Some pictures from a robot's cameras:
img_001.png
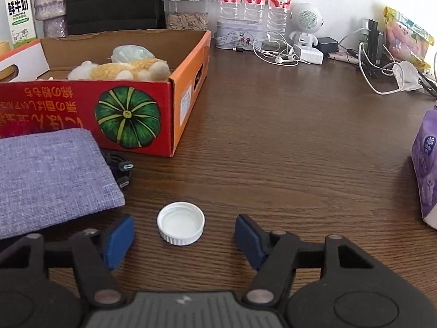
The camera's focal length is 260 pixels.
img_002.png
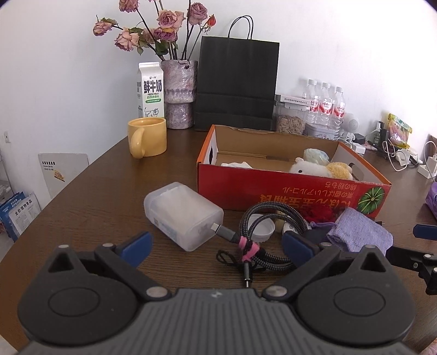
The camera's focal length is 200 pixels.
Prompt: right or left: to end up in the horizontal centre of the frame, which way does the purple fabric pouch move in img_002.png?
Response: left

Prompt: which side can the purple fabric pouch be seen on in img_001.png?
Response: left

